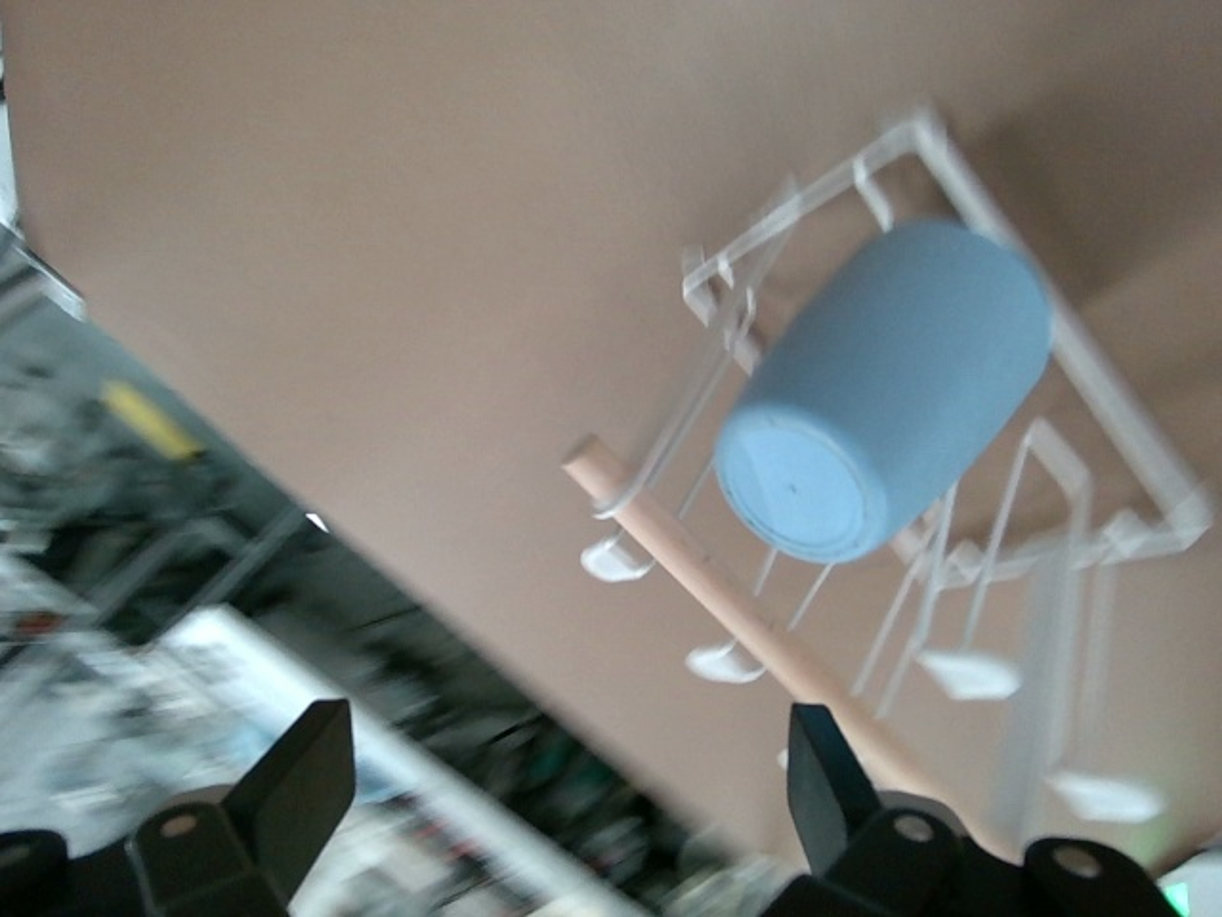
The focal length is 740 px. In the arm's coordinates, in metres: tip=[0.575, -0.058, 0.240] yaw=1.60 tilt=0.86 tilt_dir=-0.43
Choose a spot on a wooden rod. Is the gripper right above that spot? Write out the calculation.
Wooden rod: pixel (713, 587)
Where the gripper would land: (856, 227)
Offset right in the image ≈ 0.007 m, after correcting for the viewing angle (in raw pixels, the point is left of the landing spot)
Offset up in the image ≈ -0.027 m
Image right, in the arm's axes = (cos(yaw), sin(yaw)) = (cos(1.60), sin(1.60)) = (-0.029, 1.000)
Image up, in the arm's axes = (-sin(yaw), cos(yaw)) = (-1.000, -0.029)
Move = offset right × image right + offset up × image up = 0.007 × (-0.029, 1.000) + (-0.027) × (-1.000, -0.029) = (0.027, 0.008) m
Goal = tip + move = (0.575, -0.058) + (0.027, 0.008) = (0.602, -0.050) m
Length of the move = √(0.027² + 0.008²) = 0.028 m
Lined up (within 0.02 m)? 0.028 ≥ 0.02, so no
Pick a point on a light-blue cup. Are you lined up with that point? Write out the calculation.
Light-blue cup: pixel (881, 390)
Where the gripper would land: (856, 227)
Offset right in the image ≈ 0.035 m
Offset up in the image ≈ 0.041 m, after correcting for the viewing angle (in raw pixels, the point is below the landing spot)
Image right, in the arm's axes = (cos(yaw), sin(yaw)) = (cos(1.60), sin(1.60)) = (-0.029, 1.000)
Image up, in the arm's axes = (-sin(yaw), cos(yaw)) = (-1.000, -0.029)
Move = offset right × image right + offset up × image up = 0.035 × (-0.029, 1.000) + 0.041 × (-1.000, -0.029) = (-0.042, 0.034) m
Goal = tip + move = (0.575, -0.058) + (-0.042, 0.034) = (0.533, -0.024) m
Length of the move = √((-0.042)² + 0.034²) = 0.054 m
Lined up (within 0.02 m)? 0.054 ≥ 0.02, so no
